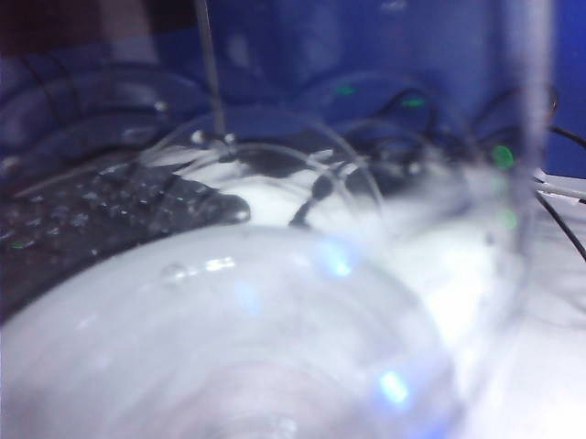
Quick one: depth of pixel column 14, row 26?
A: 19 centimetres
B: 38 centimetres
C: 27 centimetres
C: 27 centimetres
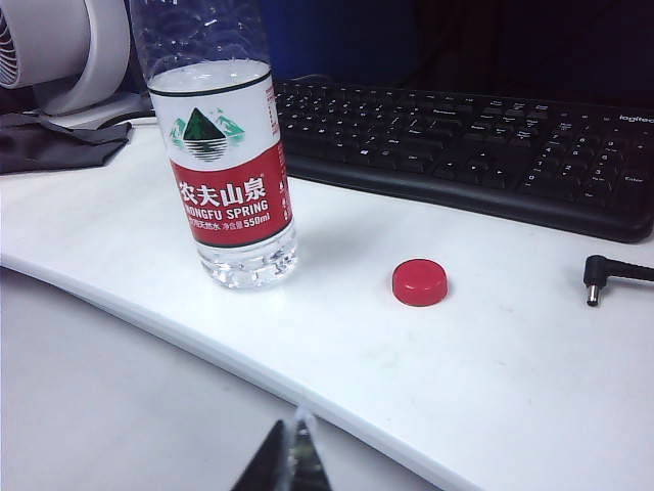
Quick one: depth of the small black plug @ column 596, row 271?
A: 17 centimetres
B: 54 centimetres
C: 25 centimetres
D: 37 centimetres
C: 25 centimetres
